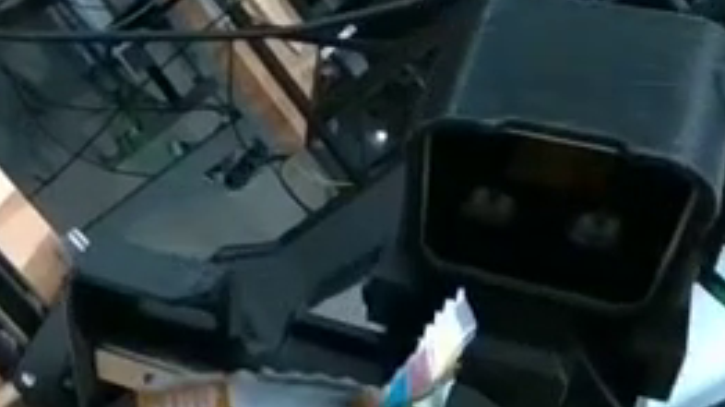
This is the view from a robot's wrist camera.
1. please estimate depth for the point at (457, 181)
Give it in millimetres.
About 164 mm.
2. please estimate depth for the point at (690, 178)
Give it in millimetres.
About 150 mm.
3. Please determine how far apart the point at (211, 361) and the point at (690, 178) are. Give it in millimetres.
About 100 mm.
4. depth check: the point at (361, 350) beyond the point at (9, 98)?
No.
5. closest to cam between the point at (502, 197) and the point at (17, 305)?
The point at (502, 197).
